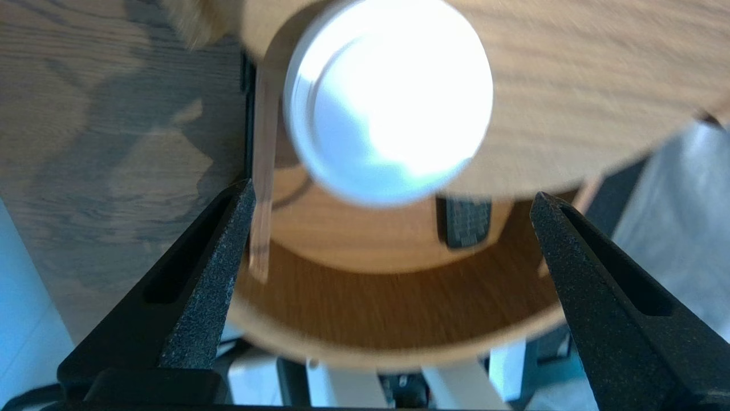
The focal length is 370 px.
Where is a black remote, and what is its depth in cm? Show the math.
Pixel: (465, 213)
Edges: (438, 223), (489, 223)
Span in pixels = 489 - 438 = 51 px
Real span ≈ 4.9 cm
Distance = focal length · real span / span in pixels = 370 · 4.9 / 51 = 35.5 cm
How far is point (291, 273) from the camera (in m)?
0.322
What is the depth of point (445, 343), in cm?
32.2
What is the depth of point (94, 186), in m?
0.752
